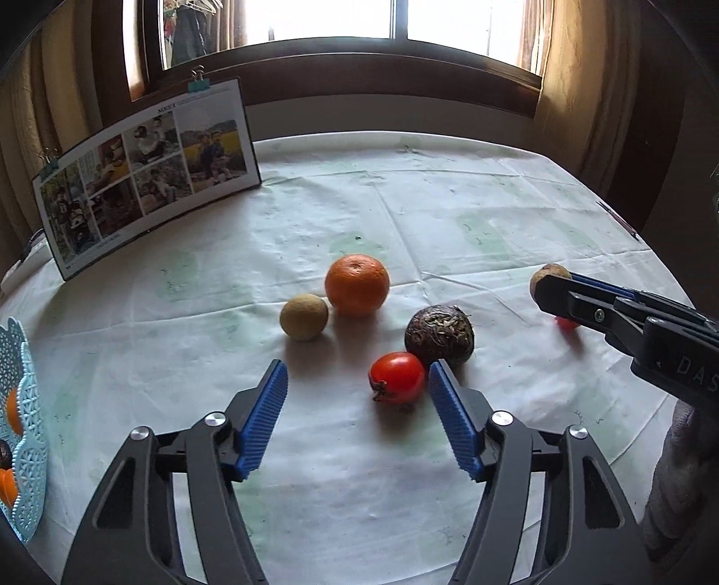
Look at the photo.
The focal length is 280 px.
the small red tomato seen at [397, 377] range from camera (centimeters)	12
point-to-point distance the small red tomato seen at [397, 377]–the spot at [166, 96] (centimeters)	77
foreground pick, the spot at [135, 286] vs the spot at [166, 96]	spot at [135, 286]
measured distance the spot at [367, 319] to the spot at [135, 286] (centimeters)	20
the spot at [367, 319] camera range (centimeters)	17
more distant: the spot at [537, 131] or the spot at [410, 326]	spot at [537, 131]
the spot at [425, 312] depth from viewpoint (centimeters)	15
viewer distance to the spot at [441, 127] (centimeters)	63
